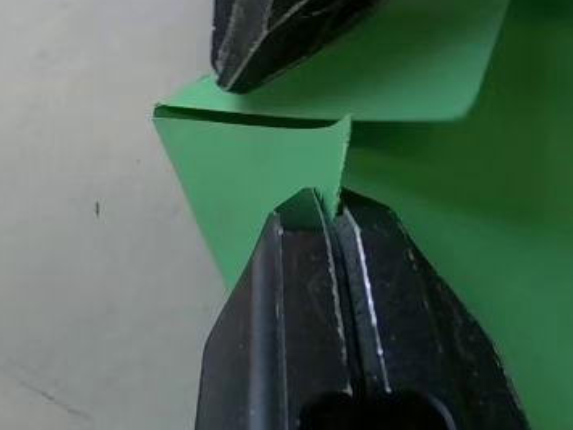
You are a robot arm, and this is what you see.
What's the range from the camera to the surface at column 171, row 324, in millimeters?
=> 115
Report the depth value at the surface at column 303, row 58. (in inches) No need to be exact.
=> 5
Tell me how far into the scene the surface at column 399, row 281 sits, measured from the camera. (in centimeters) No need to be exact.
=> 7
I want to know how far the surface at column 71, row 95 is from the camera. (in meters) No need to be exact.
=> 0.14
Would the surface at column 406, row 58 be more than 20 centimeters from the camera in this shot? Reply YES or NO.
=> NO.
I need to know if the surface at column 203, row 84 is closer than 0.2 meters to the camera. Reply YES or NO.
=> YES.
